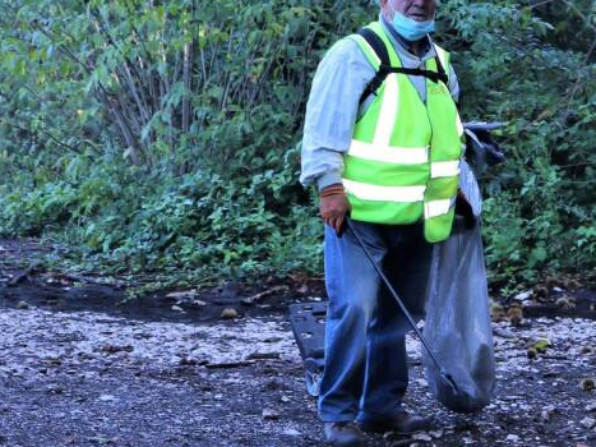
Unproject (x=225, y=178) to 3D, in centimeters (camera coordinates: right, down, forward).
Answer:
(-61, -38, 1120)

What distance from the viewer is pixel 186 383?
7.27 m

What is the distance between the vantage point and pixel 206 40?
11.3 metres

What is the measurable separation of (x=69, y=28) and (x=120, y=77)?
2.28 ft

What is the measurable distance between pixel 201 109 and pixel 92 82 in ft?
3.22

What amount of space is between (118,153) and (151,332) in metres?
3.74

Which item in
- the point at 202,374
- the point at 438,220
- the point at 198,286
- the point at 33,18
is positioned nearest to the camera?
the point at 438,220

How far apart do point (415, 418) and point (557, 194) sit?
432 cm

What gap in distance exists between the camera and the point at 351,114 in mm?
5722

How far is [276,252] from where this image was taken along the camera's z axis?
1018 centimetres

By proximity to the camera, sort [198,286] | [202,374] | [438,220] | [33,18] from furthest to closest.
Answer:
[33,18], [198,286], [202,374], [438,220]

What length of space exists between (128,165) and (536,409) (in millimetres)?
6133

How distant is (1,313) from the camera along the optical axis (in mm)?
9149

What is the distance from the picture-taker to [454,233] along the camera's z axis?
6120mm

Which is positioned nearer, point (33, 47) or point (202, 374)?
point (202, 374)

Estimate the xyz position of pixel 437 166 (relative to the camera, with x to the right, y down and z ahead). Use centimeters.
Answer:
(61, -25, 584)

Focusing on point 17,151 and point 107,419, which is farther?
point 17,151

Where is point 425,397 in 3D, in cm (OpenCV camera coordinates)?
(65, 88, 678)

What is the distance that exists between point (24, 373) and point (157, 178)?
419 cm

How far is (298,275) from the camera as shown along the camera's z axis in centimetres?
997

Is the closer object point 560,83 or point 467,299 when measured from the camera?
point 467,299

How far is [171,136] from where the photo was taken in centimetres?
1163

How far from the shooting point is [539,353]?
7.72 m
